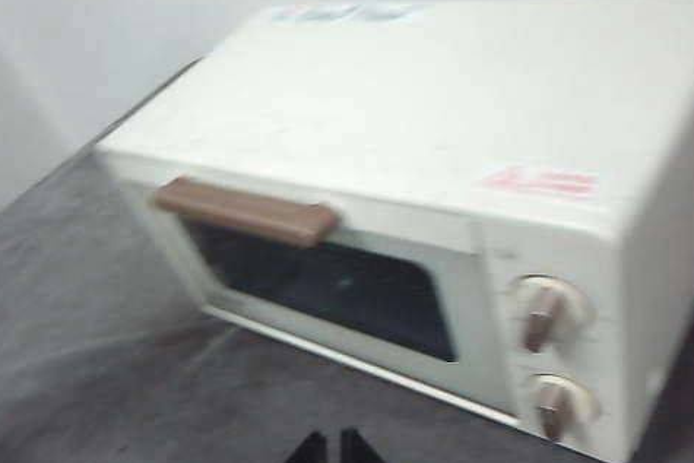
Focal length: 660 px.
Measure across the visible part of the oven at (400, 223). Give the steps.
Real span ≈ 27.0 cm
Edges: (347, 365), (483, 2)
Apparent span = √((483 − 347)² + (365 − 2)²) = 388 px
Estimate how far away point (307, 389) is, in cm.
52.5
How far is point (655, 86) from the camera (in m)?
0.320
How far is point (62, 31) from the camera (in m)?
1.237
